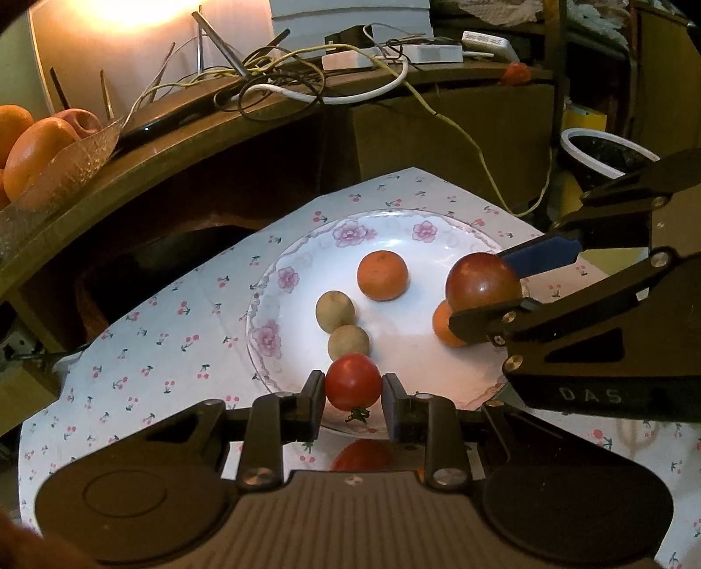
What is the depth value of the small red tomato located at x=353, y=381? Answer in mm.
The depth of the small red tomato located at x=353, y=381 is 145 mm.
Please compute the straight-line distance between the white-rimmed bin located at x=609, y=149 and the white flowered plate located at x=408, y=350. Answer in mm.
As the crow flies, the white-rimmed bin located at x=609, y=149 to the white flowered plate located at x=408, y=350 is 673 mm.
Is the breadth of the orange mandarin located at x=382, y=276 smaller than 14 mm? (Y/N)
N
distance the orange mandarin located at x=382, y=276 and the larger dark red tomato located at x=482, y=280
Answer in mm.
From the orange mandarin located at x=382, y=276 to the larger dark red tomato located at x=482, y=280 it is 79 mm.
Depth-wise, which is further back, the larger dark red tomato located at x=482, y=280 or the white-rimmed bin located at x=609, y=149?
Between the white-rimmed bin located at x=609, y=149 and the larger dark red tomato located at x=482, y=280, the one that lies farther from the camera is the white-rimmed bin.
